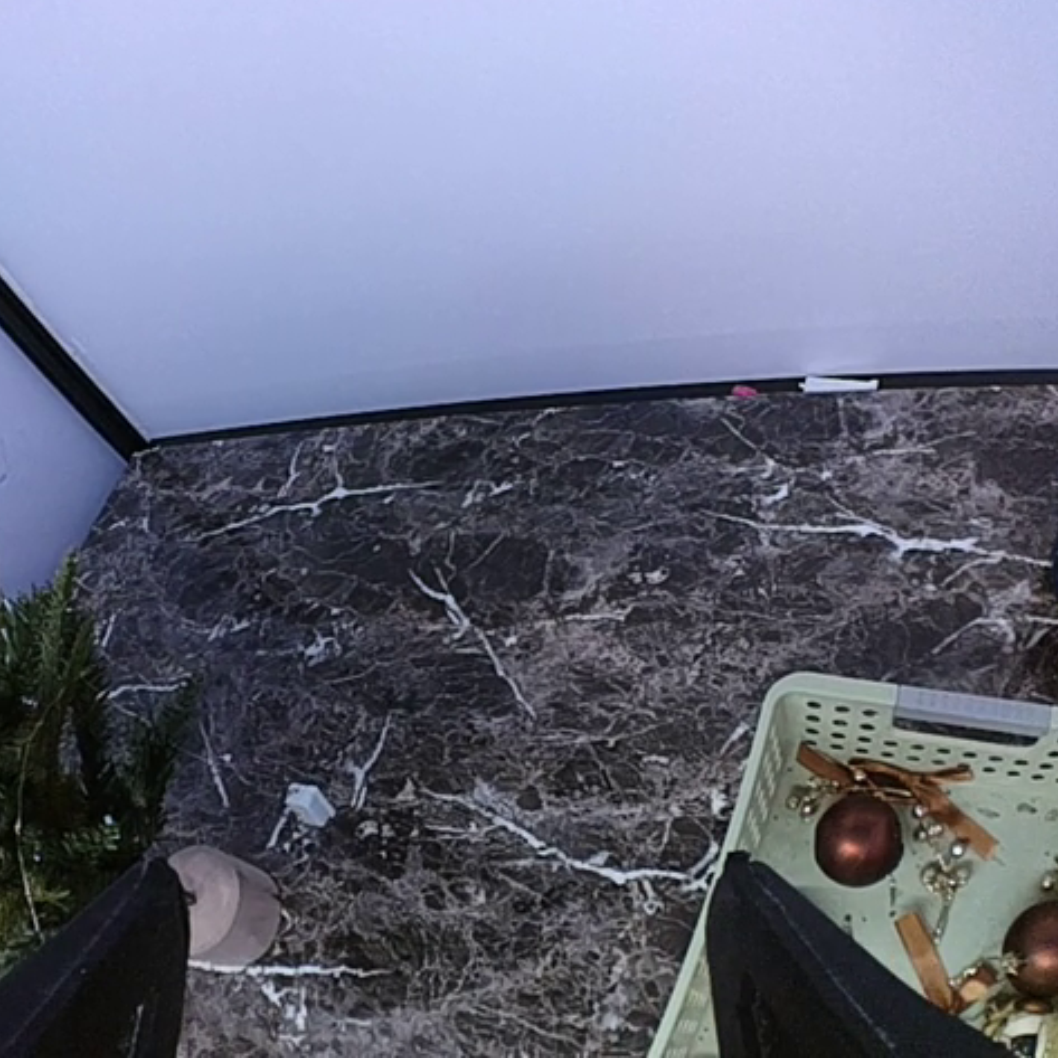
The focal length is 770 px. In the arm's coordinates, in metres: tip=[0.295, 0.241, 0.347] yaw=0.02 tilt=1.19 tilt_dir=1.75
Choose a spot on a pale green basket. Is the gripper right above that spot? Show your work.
Pale green basket: pixel (1025, 788)
Spot straight below the gripper: (671, 1011)
Offset right in the picture ≈ 0.205 m
Offset up in the picture ≈ 0.078 m
Picture right, in the arm's axes = (cos(yaw), sin(yaw)) = (cos(0.02), sin(0.02)) = (1.000, 0.020)
Picture up, in the arm's axes = (-sin(yaw), cos(yaw)) = (-0.020, 1.000)
Move = offset right · picture right + offset up · picture up = 0.205 · (1.000, 0.020) + 0.078 · (-0.020, 1.000) = (0.203, 0.082) m
Goal = tip + move = (0.295, 0.241) + (0.203, 0.082) = (0.498, 0.323) m
Length of the move = √(0.203² + 0.082²) = 0.219 m
Lined up (within 0.02 m)? 0.219 ≥ 0.02, so no
